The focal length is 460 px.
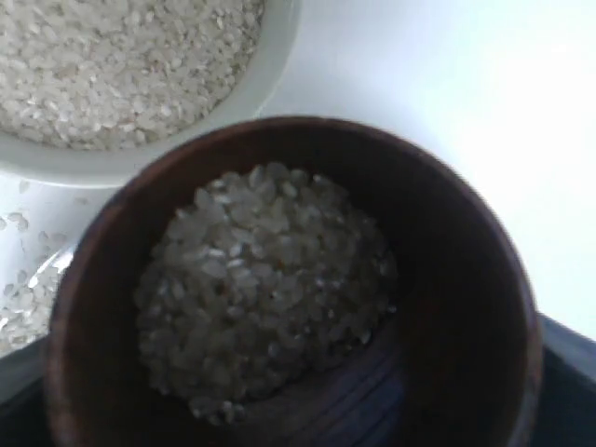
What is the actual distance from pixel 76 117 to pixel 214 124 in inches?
1.65

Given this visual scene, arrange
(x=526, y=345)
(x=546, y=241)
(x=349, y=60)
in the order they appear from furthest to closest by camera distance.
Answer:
(x=546, y=241)
(x=349, y=60)
(x=526, y=345)

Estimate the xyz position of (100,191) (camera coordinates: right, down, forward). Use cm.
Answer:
(-6.4, -0.4, 15.1)

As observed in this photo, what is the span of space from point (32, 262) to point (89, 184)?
0.04 metres

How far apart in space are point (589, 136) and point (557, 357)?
0.24m

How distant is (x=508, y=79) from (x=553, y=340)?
0.20m

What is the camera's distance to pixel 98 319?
77mm

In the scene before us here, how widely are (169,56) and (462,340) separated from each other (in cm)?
11.9

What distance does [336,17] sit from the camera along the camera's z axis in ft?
0.65

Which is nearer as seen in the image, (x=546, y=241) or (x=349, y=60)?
(x=349, y=60)

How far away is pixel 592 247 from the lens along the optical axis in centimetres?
29.0

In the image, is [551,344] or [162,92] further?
[162,92]

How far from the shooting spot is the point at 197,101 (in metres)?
0.15

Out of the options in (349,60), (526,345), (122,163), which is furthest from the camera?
(349,60)

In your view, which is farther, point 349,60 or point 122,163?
point 349,60

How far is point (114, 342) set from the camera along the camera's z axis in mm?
82

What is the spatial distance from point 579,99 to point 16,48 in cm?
26.7

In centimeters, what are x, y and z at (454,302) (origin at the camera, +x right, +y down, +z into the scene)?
(3.1, 1.9, 9.1)

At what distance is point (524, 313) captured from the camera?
2.85 inches

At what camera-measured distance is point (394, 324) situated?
4.20 inches

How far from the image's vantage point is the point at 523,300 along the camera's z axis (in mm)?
73

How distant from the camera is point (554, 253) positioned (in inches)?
11.07

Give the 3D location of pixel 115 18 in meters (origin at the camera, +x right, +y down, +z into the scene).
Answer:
(-0.055, -0.057, 0.141)
